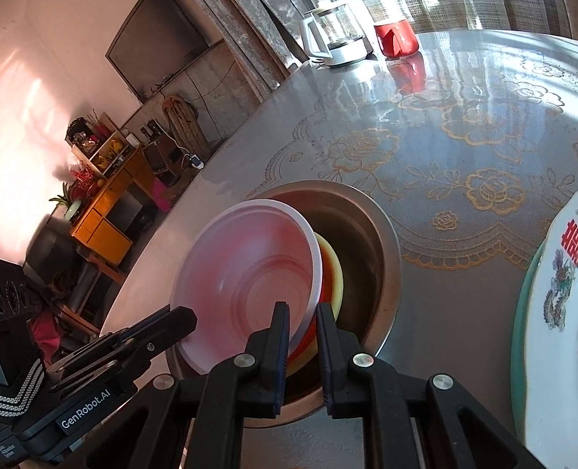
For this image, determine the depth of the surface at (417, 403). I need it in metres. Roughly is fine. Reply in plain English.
It's 0.06 m away.
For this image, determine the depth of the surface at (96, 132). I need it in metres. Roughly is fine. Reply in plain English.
It's 2.25 m away.
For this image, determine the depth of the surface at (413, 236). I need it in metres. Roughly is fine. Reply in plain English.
It's 0.19 m away.
